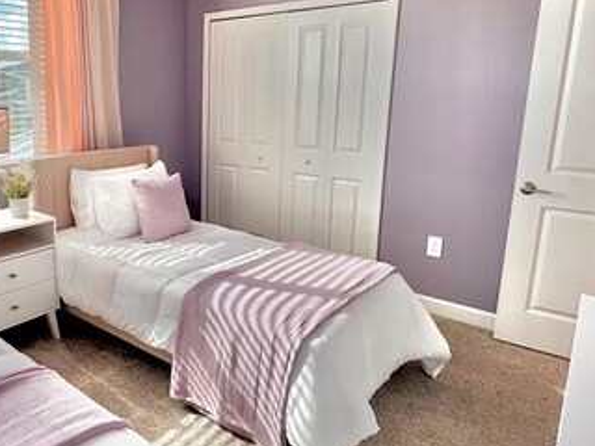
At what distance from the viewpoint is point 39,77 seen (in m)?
2.53

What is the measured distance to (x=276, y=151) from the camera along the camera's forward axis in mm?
3521

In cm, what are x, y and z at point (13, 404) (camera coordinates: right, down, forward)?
(-73, 47, 108)

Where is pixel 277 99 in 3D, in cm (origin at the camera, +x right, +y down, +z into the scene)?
(-18, -93, 342)

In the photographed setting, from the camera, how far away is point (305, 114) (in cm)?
336

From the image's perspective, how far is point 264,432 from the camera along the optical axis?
181 cm

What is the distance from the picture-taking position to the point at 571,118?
2687mm

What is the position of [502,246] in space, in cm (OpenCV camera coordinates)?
(110, 11, 304)

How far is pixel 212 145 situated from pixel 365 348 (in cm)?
234

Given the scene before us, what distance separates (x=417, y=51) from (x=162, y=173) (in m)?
1.75

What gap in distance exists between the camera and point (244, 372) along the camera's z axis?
1.83m

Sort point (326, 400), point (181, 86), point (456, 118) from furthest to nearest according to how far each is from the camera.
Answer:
point (181, 86) > point (456, 118) > point (326, 400)

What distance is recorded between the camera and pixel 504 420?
2315 mm

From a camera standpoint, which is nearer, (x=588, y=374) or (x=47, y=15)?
(x=588, y=374)

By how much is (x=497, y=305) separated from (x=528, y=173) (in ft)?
2.60

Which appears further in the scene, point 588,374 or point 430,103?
point 430,103

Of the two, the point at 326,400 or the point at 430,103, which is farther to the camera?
the point at 430,103

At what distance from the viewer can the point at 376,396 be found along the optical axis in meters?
2.34

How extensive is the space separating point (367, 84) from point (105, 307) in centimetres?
215

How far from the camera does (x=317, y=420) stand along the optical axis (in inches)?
68.1

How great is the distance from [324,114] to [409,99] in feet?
1.81

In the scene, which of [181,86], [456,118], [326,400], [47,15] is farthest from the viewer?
[181,86]

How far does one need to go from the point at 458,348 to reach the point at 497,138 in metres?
1.20
